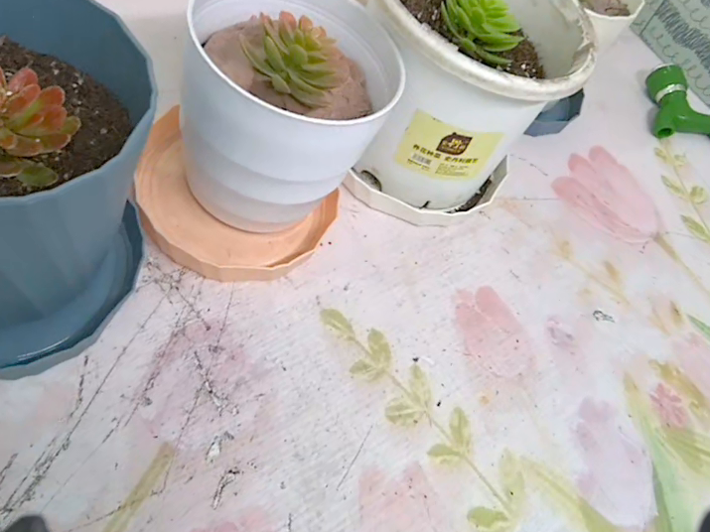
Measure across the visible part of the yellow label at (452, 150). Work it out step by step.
Actual span ≈ 6.2 cm
Edge pixels: (402, 136), (488, 161)
Apparent span = √((488 - 402)² + (161 - 136)²) = 90 px
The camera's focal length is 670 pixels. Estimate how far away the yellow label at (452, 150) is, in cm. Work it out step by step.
Distance from the camera = focal length · actual span / apparent span = 670 · 6.2 / 90 = 46.2 cm
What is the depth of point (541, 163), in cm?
59.3
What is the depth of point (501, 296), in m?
0.484
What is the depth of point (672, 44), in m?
0.865
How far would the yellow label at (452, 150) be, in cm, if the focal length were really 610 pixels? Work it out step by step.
Distance from the camera = focal length · actual span / apparent span = 610 · 6.2 / 90 = 42.0 cm
